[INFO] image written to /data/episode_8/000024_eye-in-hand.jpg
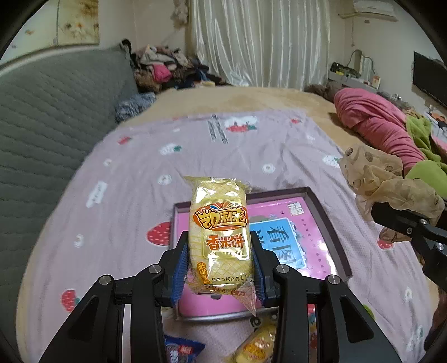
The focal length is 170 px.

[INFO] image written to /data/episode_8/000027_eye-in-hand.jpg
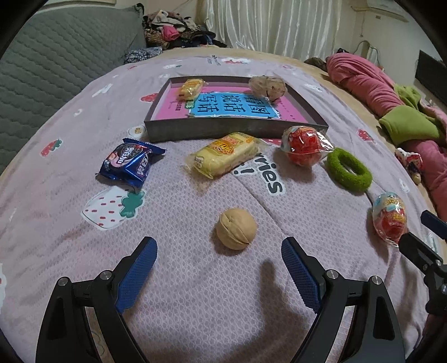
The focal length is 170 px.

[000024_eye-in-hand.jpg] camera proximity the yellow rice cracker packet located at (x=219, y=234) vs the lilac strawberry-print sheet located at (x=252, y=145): The yellow rice cracker packet.
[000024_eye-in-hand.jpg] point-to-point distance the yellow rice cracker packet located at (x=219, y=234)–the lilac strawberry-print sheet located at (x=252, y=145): 18.4 inches.
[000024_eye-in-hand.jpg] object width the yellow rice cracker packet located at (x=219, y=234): 1.5 inches.
